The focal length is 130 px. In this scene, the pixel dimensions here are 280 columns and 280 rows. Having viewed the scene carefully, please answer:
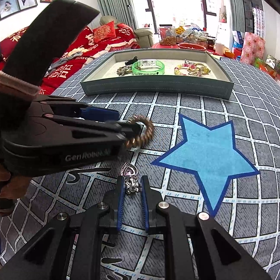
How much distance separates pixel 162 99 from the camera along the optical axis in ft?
0.687

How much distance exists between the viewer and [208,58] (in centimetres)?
28.0

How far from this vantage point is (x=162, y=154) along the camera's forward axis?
146mm

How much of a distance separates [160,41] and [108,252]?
132.8 centimetres

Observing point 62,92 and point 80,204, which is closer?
point 80,204

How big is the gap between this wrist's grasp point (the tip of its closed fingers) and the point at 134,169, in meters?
0.016

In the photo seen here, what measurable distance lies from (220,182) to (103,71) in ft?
1.143

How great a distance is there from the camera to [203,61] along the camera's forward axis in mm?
312

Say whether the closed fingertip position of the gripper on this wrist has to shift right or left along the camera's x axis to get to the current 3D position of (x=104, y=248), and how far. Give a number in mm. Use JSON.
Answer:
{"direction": "left", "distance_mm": 24}

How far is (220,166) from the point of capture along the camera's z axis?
0.126 m

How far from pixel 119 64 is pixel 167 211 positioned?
39.8cm

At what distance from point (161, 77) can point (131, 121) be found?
97 mm

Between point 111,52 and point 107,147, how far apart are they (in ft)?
1.874

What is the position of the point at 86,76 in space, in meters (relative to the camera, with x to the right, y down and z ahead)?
(-0.113, -0.141, 0.249)

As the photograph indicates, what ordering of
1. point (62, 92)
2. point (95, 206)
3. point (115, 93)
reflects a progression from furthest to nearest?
point (62, 92)
point (115, 93)
point (95, 206)

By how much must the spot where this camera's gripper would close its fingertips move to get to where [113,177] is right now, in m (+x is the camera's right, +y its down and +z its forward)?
(-0.021, -0.003, 0.008)

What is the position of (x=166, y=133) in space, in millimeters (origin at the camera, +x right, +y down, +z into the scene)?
(33, -8, 163)

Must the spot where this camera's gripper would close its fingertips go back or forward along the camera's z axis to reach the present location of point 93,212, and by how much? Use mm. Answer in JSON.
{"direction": "back", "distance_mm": 57}

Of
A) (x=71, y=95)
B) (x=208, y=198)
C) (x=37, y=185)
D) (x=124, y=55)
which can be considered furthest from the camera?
(x=124, y=55)

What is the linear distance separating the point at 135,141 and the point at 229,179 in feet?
0.377

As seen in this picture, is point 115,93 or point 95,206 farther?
point 115,93

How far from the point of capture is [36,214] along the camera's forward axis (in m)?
0.109

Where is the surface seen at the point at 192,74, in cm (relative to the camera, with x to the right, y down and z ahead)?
(11.5, -14.3, 24.6)

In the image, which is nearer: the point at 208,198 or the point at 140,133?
the point at 208,198

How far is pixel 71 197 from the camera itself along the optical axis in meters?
0.125

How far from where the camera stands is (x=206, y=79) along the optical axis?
179 millimetres

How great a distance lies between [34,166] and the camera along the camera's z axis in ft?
0.168
